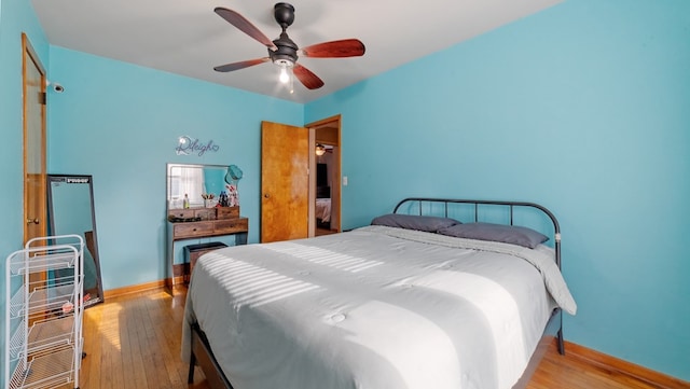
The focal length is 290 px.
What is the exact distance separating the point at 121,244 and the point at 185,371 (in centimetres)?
206

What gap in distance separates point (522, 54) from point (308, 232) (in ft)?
11.5

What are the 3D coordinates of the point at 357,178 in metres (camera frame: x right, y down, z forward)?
(0.16, -0.21, 3.82)

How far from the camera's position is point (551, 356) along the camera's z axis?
81.7 inches

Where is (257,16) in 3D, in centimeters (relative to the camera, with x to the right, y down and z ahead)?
(-68, -139, 226)

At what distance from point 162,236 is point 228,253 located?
2.24 meters

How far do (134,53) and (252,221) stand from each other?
2361 mm

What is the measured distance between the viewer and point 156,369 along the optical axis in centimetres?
189

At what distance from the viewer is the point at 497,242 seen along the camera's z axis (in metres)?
2.01

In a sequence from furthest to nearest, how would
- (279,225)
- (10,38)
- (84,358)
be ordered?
(279,225), (84,358), (10,38)

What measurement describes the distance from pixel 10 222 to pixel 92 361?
1.04m

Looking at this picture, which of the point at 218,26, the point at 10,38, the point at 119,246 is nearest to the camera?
the point at 10,38

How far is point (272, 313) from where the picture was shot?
1.02m

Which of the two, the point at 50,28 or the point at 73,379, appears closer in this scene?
the point at 73,379

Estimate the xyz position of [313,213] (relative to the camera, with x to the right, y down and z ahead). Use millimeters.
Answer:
(-520, 317, 4746)

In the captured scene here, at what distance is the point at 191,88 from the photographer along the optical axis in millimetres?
3641

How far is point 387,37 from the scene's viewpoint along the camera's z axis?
103 inches

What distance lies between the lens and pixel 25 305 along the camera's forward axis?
5.05 ft

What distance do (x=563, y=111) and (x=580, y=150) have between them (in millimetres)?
311

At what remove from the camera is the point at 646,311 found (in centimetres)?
182

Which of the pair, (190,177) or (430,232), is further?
(190,177)

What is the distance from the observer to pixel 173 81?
350 cm

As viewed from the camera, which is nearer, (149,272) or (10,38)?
(10,38)
